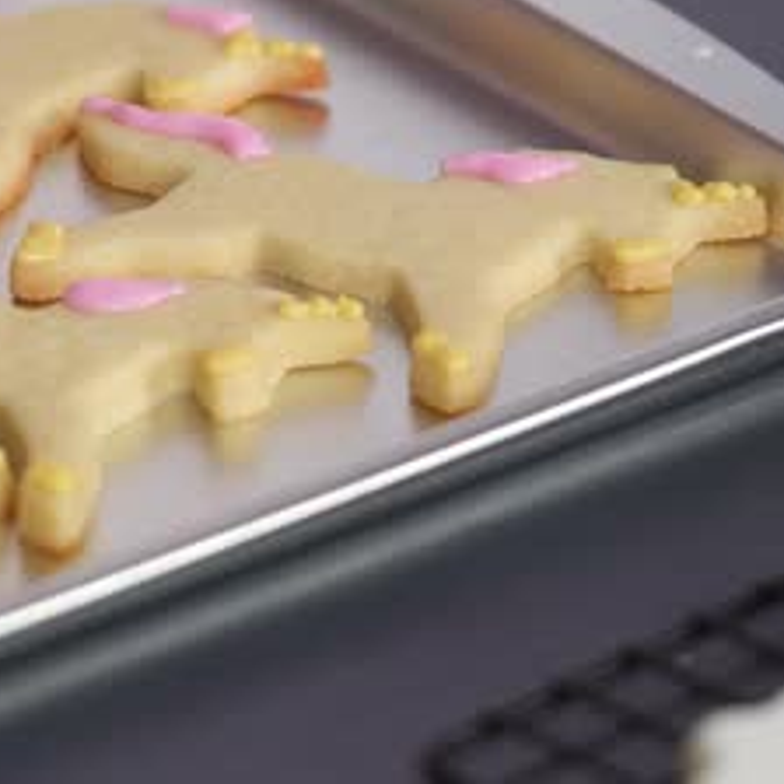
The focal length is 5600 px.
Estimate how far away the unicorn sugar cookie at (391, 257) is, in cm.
82.0
